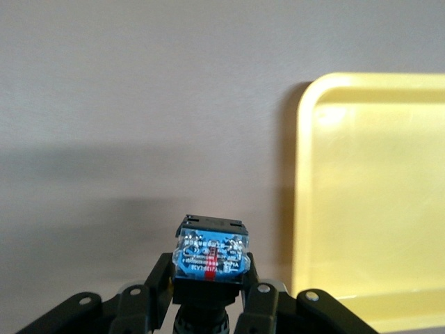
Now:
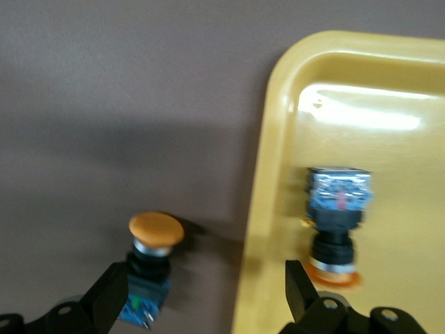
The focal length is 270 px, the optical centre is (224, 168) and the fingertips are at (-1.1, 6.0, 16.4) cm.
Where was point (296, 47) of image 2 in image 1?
[313, 84]
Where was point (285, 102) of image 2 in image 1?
[310, 121]
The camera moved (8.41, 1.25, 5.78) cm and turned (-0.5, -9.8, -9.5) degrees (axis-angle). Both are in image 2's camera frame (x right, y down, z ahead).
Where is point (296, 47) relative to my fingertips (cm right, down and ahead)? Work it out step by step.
In image 1: (313, 84)
Lens distortion: small
Without the rotation = (313, 84) rotated by (0.5, 9.8, 9.5) degrees = (382, 96)
Disparity in x = 382 - 296 = 86 px
Pixels from centre = 382 - 224 = 158 px
Depth = (focal length × move right - pixels from centre × move ahead) / disparity = (270 × 8.41 - 158 × 5.78) / 86 = (2270.7 - 913.24) / 86 = 1357.46 / 86 = 15.8 cm
Right of the camera = (x - centre x) × depth / focal length = (296 - 224) × 15.8 / 270 = 4.2 cm
Down from the camera = (y - centre y) × depth / focal length = (47 - 168) × 15.8 / 270 = -7.1 cm
From the fingertips = (right, down, depth) - fingertips = (4.2, -7.1, 15.8) - (-1.1, 6.0, 16.4) = (5.3, -13.1, -0.6) cm
Would closing now pinch that exact spot? no
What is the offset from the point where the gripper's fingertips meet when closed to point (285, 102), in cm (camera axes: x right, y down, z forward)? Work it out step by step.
In image 1: (310, 121)
Lens distortion: small
Without the rotation = (310, 121) rotated by (0.5, 9.8, 9.5) degrees = (372, 135)
Disparity in x = 372 - 285 = 87 px
Pixels from centre = 372 - 224 = 148 px
Depth = (focal length × move right - pixels from centre × move ahead) / disparity = (270 × 8.41 - 148 × 5.78) / 87 = (2270.7 - 855.44) / 87 = 1415.26 / 87 = 16.3 cm
Right of the camera = (x - centre x) × depth / focal length = (285 - 224) × 16.3 / 270 = 3.7 cm
Down from the camera = (y - centre y) × depth / focal length = (102 - 168) × 16.3 / 270 = -4.0 cm
From the fingertips = (right, down, depth) - fingertips = (3.7, -4.0, 16.3) - (-1.1, 6.0, 16.4) = (4.8, -10.0, -0.1) cm
Would closing now pinch that exact spot? no
